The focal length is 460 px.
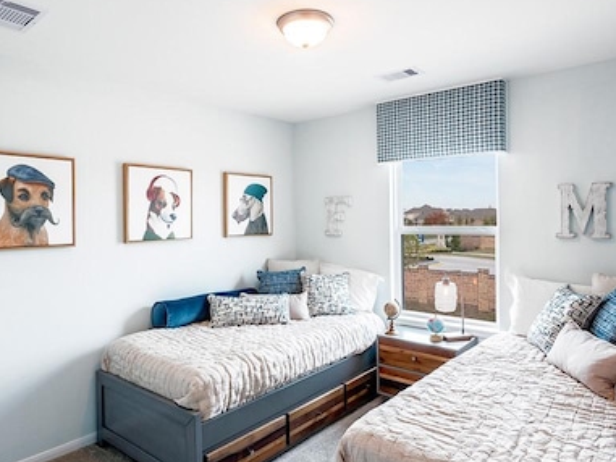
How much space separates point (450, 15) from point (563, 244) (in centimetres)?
182

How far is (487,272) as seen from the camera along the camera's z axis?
12.0 feet

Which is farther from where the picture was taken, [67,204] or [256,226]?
[256,226]

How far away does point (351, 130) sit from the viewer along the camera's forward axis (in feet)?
14.3

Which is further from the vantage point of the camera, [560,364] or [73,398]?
[73,398]

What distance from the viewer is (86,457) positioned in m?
2.87

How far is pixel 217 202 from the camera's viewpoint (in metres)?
4.01

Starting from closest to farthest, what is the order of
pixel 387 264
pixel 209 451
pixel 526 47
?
1. pixel 209 451
2. pixel 526 47
3. pixel 387 264

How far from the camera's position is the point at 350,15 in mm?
2341

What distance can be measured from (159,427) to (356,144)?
2.93 m

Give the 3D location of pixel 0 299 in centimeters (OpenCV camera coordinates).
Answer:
(-185, 42, 269)

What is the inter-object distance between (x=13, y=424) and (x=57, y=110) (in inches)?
78.6

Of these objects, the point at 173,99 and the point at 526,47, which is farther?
the point at 173,99

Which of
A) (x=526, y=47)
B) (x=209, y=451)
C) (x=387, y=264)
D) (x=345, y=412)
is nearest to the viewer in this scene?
(x=209, y=451)

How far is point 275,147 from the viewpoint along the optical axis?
4.60 metres

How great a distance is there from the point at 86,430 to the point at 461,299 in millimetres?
2989

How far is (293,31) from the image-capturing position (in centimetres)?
232

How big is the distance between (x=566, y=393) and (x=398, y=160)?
2.34 m

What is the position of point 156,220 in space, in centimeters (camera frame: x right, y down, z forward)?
(-118, -8, 351)

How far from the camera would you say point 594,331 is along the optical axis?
253 centimetres

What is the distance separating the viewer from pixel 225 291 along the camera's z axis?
397 centimetres

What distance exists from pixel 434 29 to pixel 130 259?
2.53 m

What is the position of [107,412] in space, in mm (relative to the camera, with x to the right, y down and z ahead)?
(-1350, 1225, 2988)
